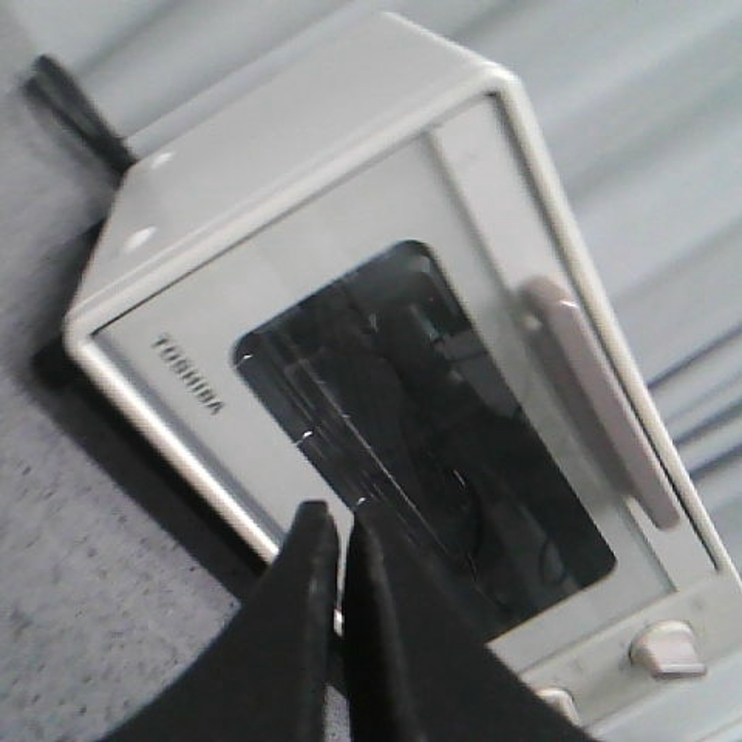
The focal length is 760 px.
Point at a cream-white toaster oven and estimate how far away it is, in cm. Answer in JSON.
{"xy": [340, 305], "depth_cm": 29.8}
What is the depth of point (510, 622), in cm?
40.3
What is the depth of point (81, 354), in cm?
27.0
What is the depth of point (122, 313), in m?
0.28
